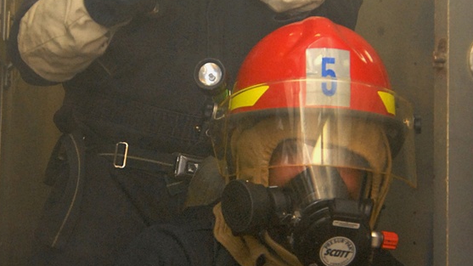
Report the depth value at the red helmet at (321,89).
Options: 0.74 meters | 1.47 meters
1.47 meters
